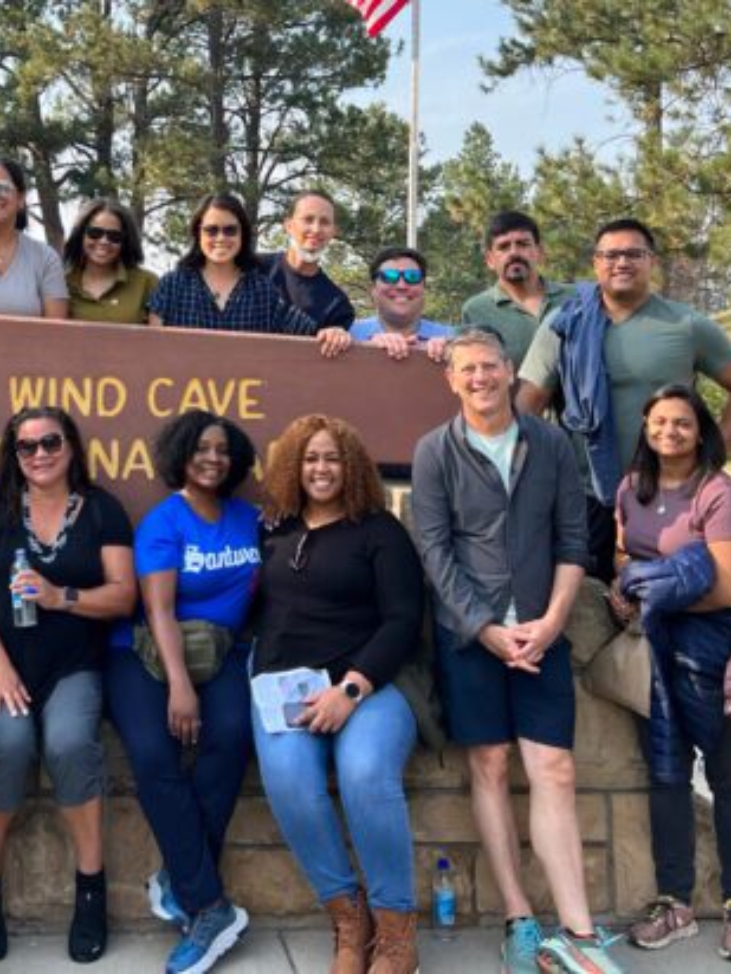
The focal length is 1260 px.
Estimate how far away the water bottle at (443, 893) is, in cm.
357.0
